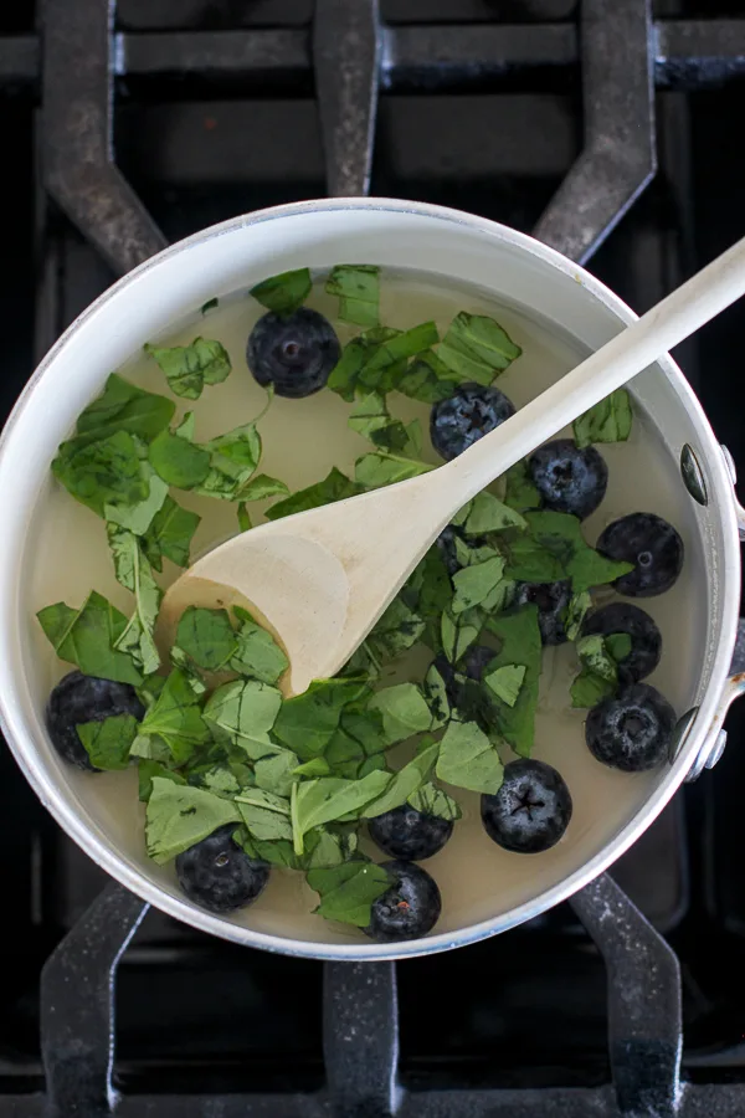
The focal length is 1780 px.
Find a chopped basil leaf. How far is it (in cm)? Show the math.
Position in the image: (530, 660)
Endpoints: (518, 610), (520, 755)
Size in pixels = √((520 - 518)² + (755 - 610)²) = 145 px
Physical size ≈ 2.6 cm
Distance from the camera = focal length × physical size / size in pixels = 1780 × 2.6 / 145 = 31.9 cm
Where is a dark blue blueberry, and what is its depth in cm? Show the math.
Position in the image: (83, 709)
Endpoints: (52, 740), (128, 683)
Size in pixels = √((128 - 52)² + (740 - 683)²) = 95 px
Physical size ≈ 1.7 cm
Distance from the camera = focal length × physical size / size in pixels = 1780 × 1.7 / 95 = 31.9 cm
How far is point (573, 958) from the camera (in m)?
0.368
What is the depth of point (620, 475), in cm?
33.3
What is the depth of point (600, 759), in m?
0.321
